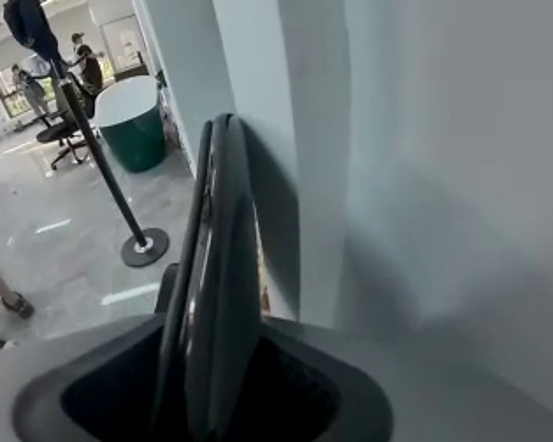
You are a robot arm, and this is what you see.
Input: the spot at pixel column 51, row 125 vs the spot at pixel column 127, row 125, which is further away
1. the spot at pixel column 51, row 125 2. the spot at pixel column 127, row 125
Output: 1
Input: Please determine how far apart the spot at pixel column 132, row 86 and the spot at pixel column 223, row 20 are.
1. 2.79 metres 2. 4.30 metres 3. 6.63 metres
Output: 1
Input: What is the range offset of the spot at pixel column 150, row 58 behind the spot at pixel column 223, row 20?
1. 1.56 metres 2. 0.98 metres 3. 2.47 metres 4. 0.62 metres
Output: 3
